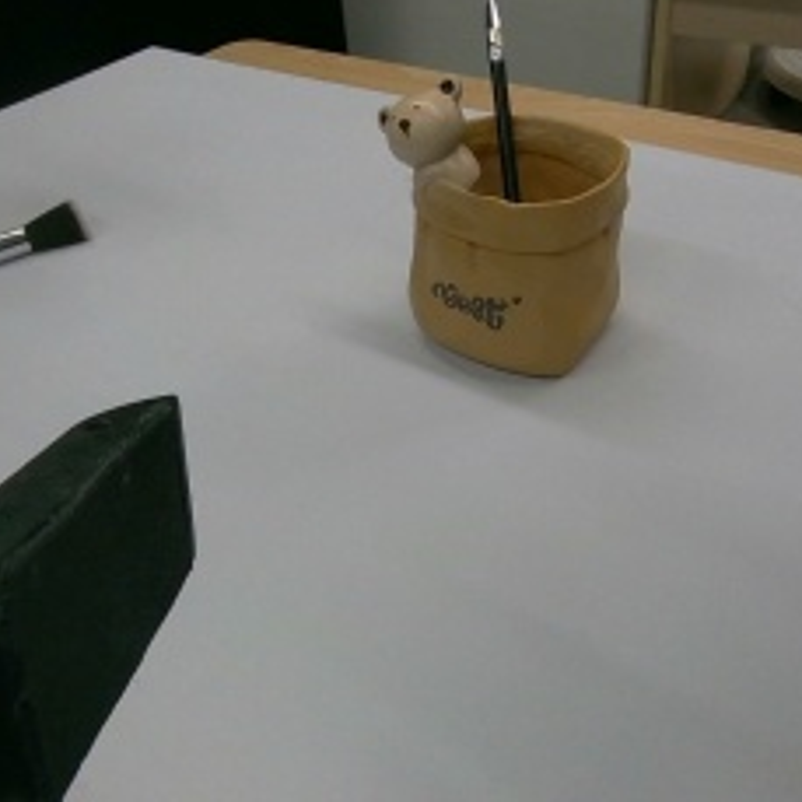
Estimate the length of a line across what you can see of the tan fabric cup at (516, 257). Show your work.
True span: about 10.0 cm
Edges: (508, 368), (527, 117)
Span in pixels = sqrt((527 - 508)^2 + (368 - 117)^2) = 252 px
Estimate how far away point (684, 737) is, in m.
0.191
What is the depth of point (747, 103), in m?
1.891
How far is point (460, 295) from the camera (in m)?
0.282
